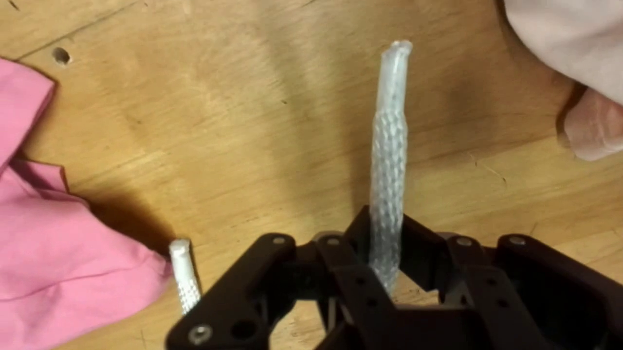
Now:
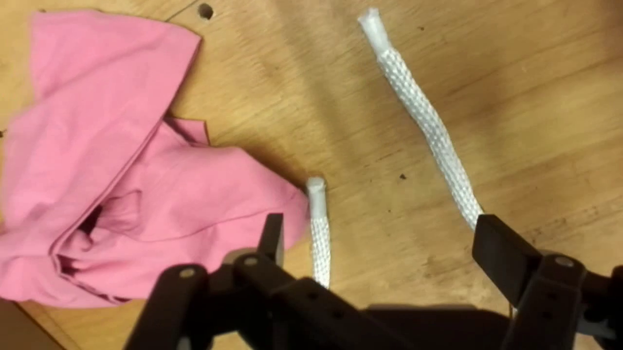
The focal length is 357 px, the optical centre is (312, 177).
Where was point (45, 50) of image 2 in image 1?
out of view
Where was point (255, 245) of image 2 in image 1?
[105, 305]
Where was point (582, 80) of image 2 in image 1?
[431, 168]
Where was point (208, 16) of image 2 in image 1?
[64, 61]
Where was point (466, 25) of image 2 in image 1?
[325, 105]
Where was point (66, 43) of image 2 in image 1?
out of view
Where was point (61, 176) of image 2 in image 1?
out of view
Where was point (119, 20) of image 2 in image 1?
out of view
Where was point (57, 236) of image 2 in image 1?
out of view
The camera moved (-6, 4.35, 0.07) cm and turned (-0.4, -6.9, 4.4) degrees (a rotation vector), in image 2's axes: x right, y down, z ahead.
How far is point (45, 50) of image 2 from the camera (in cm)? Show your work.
Same point in image 1: out of view, so can't triangulate
Estimated depth ≈ 24.6 cm
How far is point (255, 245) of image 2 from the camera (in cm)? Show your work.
Same point in image 1: (105, 305)
Lens distortion: small
Without the rotation = (105, 305) rotated by (0.4, 6.9, -4.4) degrees = (169, 308)
Shift in x = 169 − 255 = -86 px
Pixels from centre = 169 − 312 = -143 px
Depth = (focal length × move right − pixels from centre × move ahead) ÷ shift = (357 × (-6) − (-143) × 0.07) ÷ (-86) = (-2142 − (-10.01)) ÷ (-86) = -2131.99 ÷ (-86) = 24.8 cm
